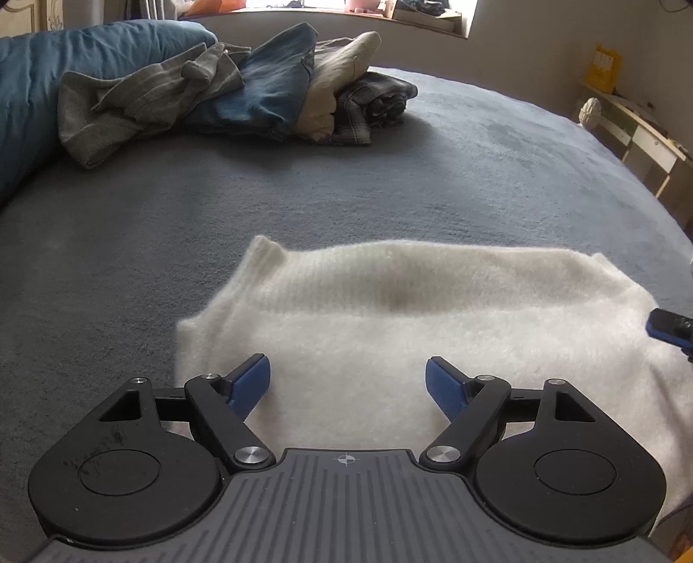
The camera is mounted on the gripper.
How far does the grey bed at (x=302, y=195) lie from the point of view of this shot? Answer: 0.306 metres
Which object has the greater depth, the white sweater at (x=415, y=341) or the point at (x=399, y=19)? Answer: The point at (x=399, y=19)
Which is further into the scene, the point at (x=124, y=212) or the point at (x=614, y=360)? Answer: The point at (x=124, y=212)
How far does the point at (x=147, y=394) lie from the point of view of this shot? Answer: 0.078 metres
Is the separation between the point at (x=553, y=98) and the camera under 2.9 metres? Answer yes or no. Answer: Yes
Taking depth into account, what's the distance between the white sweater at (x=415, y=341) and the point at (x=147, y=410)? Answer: 0.153 metres
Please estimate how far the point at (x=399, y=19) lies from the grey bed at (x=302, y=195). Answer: 1.553 metres
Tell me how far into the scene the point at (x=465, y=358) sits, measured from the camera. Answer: 0.183 metres
